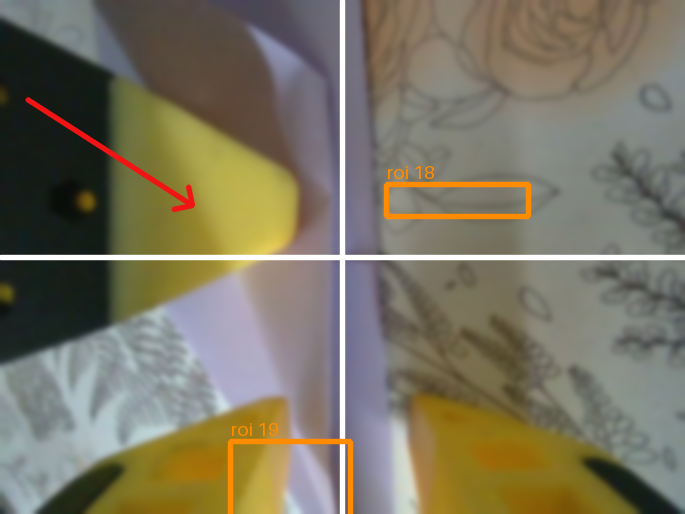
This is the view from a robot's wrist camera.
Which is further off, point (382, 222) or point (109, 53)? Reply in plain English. Between point (382, 222) and point (109, 53), the greater distance from the camera belongs to point (109, 53).
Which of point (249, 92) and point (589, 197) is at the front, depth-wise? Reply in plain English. Depth-wise, of point (249, 92) and point (589, 197), the nearer is point (589, 197).
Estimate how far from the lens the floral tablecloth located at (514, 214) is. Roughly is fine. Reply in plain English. The distance from the camera to the floral tablecloth located at (514, 214) is 8 cm.
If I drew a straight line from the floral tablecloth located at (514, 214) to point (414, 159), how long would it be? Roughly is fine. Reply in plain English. From the floral tablecloth located at (514, 214) to point (414, 159) it is 2 cm.
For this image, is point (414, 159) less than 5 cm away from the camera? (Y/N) N.
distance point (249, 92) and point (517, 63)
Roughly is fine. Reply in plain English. Taking depth into account, point (249, 92) and point (517, 63) are 6 cm apart.
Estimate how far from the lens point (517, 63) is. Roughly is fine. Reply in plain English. The range from the camera to point (517, 63) is 7 cm.
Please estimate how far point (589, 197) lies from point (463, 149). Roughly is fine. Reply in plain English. Taking depth into account, point (589, 197) and point (463, 149) are 2 cm apart.
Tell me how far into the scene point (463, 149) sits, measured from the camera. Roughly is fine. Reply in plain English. The distance between the camera and point (463, 149) comes out to 8 cm.
